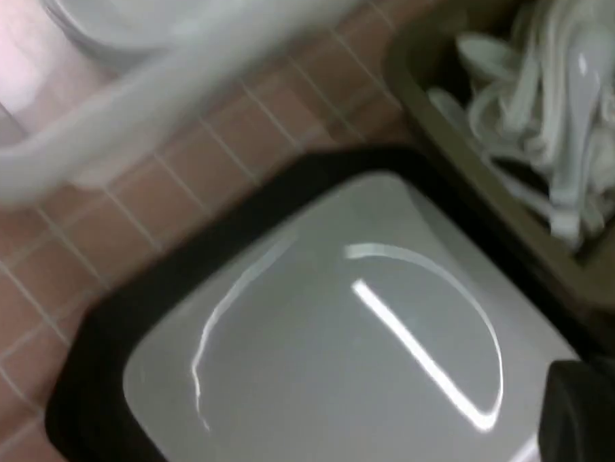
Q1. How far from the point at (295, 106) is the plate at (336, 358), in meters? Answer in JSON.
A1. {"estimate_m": 0.167}

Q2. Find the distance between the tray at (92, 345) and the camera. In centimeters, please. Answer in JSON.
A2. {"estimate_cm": 38.3}

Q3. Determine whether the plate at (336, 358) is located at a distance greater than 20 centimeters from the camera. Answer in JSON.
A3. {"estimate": true}

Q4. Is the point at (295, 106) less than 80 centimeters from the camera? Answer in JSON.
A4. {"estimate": true}

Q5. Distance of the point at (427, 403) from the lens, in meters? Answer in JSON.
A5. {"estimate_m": 0.391}

